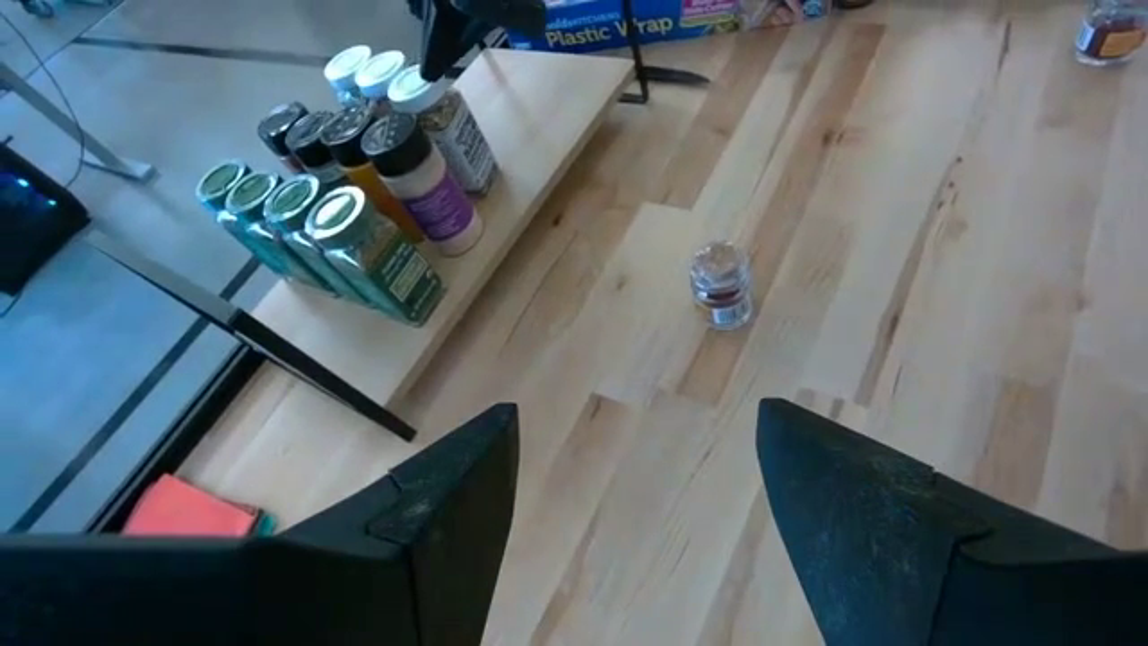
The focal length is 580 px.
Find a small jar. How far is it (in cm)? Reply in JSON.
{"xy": [720, 270], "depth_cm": 37.7}
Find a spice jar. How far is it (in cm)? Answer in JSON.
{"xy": [427, 99], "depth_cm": 43.4}
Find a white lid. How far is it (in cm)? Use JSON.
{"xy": [384, 63], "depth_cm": 46.5}
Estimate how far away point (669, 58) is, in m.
0.610
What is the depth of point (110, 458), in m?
1.767
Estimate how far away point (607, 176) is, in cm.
54.2
